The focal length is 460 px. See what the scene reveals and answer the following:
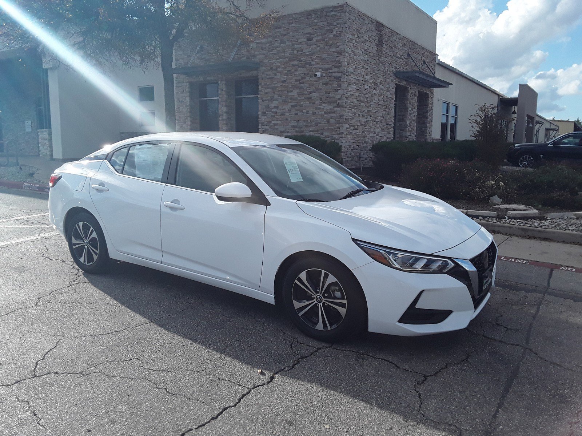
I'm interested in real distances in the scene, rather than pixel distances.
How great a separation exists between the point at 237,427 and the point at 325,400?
1.90 ft

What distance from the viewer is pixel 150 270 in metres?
5.54

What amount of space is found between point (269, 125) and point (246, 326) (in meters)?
13.7

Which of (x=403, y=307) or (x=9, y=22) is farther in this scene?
(x=9, y=22)

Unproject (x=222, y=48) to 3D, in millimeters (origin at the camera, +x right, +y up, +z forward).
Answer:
(-2374, 5831, 15773)

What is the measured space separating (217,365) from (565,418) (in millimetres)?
2223

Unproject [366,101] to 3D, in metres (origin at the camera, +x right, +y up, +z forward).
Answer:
(2.79, 4.28, 16.83)

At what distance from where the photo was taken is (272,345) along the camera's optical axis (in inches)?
142

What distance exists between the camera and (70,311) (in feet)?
14.0

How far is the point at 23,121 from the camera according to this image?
79.8 ft

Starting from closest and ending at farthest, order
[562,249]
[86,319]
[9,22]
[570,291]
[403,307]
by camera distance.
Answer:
1. [403,307]
2. [86,319]
3. [570,291]
4. [562,249]
5. [9,22]

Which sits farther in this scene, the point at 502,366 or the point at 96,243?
the point at 96,243

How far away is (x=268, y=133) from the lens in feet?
56.9

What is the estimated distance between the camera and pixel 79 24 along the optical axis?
12.8 metres

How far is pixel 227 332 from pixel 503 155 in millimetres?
12891

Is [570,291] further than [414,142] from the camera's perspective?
No

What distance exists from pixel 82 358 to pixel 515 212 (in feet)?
25.5

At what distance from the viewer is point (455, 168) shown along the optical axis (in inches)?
421

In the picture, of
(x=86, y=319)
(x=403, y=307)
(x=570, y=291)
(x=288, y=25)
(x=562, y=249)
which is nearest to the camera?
(x=403, y=307)

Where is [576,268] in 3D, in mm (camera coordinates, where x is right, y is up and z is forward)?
(3680, -649, 5898)

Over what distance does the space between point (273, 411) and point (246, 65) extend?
604 inches

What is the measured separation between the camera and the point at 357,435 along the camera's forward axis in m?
2.53

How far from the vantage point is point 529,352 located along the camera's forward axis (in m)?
3.53
